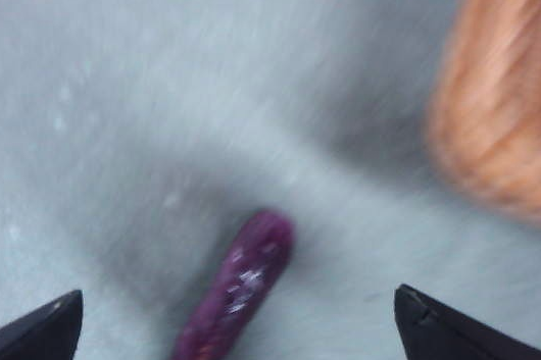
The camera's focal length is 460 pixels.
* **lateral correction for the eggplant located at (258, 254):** Right: 1.3 centimeters.
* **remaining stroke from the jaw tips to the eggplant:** 17.6 centimeters.
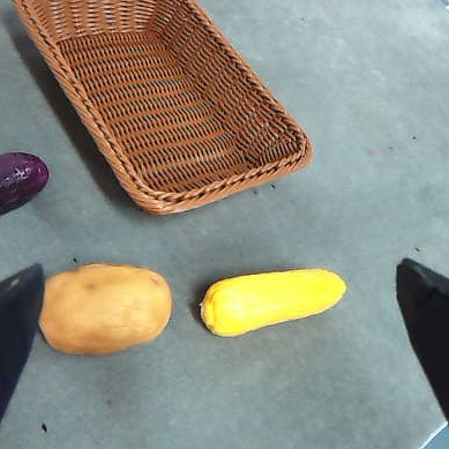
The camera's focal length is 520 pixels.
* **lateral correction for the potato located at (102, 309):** Left: 7.8 centimeters.
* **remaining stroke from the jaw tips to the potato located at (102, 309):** 17.4 centimeters.
